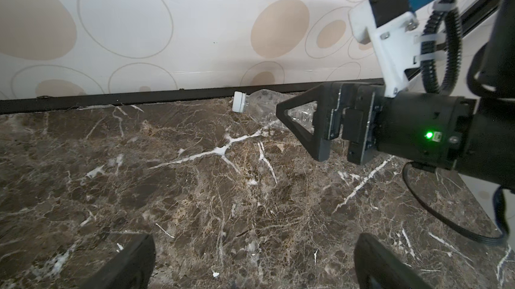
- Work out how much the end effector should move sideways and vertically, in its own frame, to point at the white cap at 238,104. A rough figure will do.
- 21 mm left, 24 mm down.
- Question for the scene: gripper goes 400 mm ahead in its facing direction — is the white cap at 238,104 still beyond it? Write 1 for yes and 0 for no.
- 0
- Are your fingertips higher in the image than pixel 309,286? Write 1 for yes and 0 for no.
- 1.
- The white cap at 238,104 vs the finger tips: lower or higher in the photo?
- Higher.
